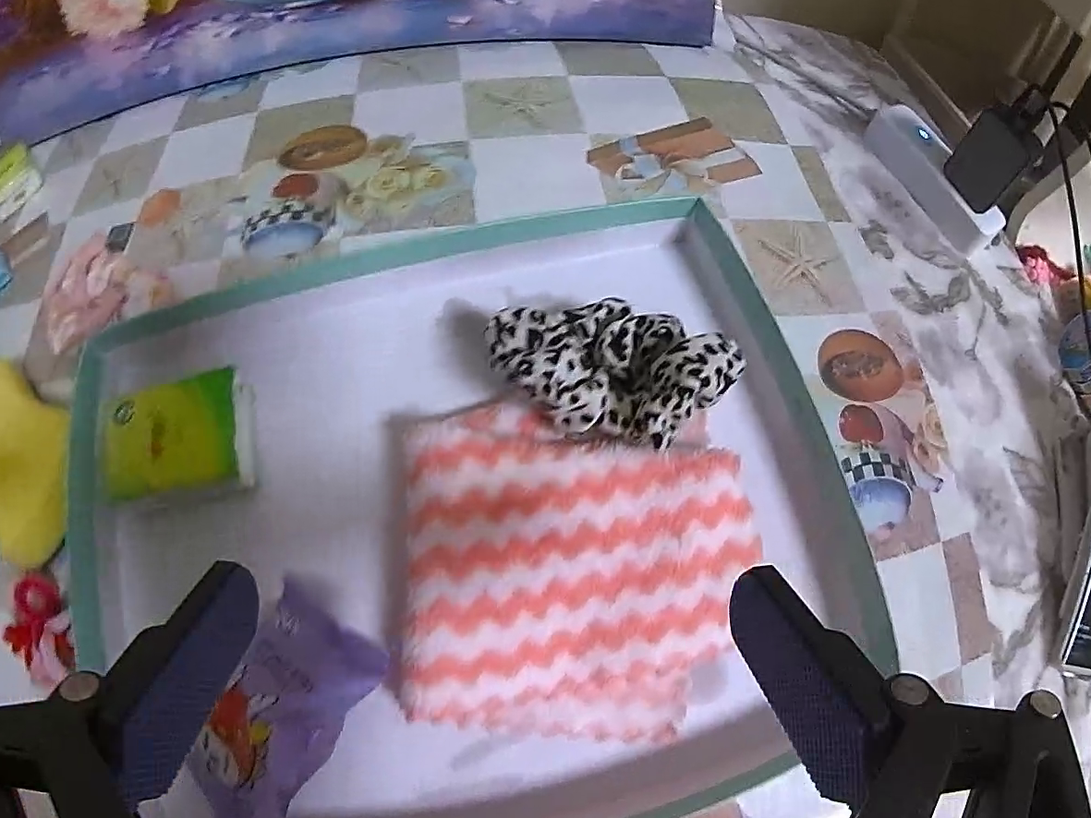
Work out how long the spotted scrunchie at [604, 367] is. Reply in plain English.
Judging from the image, the spotted scrunchie at [604, 367] is about 8.3 cm long.
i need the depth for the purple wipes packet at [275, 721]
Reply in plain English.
From where the picture was taken, the purple wipes packet at [275, 721] is about 14.2 cm away.
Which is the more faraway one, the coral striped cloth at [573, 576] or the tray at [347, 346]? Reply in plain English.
Of the coral striped cloth at [573, 576] and the tray at [347, 346], the one sitting further away is the tray.
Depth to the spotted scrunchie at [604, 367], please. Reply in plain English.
The distance between the camera and the spotted scrunchie at [604, 367] comes out to 19.8 cm.
